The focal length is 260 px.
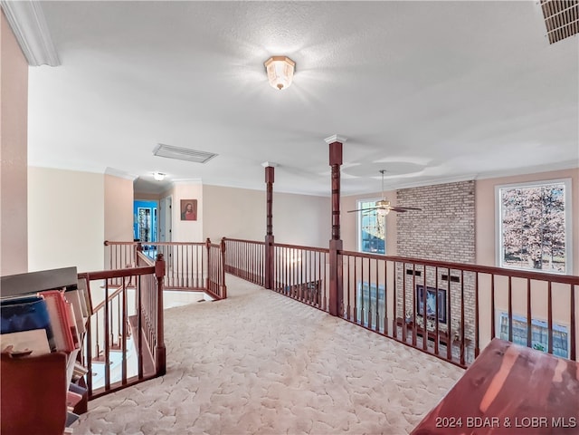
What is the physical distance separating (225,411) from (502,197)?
691cm

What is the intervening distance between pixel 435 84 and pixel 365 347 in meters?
2.51

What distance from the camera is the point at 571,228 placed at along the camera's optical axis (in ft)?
15.9

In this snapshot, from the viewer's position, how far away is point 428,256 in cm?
700

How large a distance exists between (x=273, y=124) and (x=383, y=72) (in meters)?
1.39

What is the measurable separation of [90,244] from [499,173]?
8.98m

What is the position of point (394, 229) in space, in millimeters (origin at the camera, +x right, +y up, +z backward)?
(3242, -376, -7891)

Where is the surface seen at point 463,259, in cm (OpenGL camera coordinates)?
(427, -103, -629)

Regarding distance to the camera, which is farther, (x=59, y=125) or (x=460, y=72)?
(x=59, y=125)

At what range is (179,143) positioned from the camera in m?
3.77

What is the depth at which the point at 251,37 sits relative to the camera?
1.61 m

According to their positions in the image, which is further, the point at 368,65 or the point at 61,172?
the point at 61,172

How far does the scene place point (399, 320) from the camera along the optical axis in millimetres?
6559

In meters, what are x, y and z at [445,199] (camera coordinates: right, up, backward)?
(4.08, 0.46, -6.71)

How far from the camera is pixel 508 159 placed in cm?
478

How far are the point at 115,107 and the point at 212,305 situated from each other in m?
2.90

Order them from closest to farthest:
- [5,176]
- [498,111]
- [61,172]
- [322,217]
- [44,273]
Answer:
[44,273] → [5,176] → [498,111] → [61,172] → [322,217]

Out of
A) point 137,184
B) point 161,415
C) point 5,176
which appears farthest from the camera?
point 137,184

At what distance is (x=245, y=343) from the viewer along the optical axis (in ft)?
8.87

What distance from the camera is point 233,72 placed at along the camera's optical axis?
1981 millimetres

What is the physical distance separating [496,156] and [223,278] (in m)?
5.22

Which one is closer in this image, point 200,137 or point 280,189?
point 200,137

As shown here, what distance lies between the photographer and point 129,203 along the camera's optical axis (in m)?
6.23
